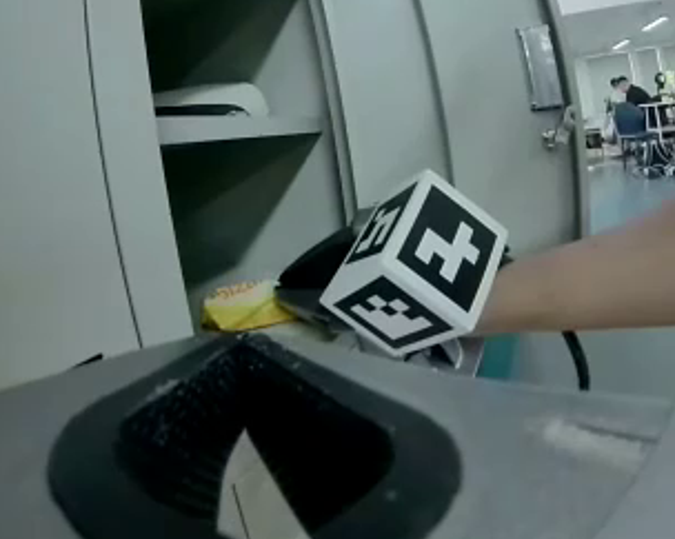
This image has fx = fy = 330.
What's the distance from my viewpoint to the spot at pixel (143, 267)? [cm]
13.2 cm

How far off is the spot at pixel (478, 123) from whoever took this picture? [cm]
33.5 cm

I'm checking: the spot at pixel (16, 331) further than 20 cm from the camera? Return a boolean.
false

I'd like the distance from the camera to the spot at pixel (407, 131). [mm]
345 mm

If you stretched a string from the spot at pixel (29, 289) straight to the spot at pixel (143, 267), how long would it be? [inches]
2.0 in

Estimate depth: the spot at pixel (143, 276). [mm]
133 mm

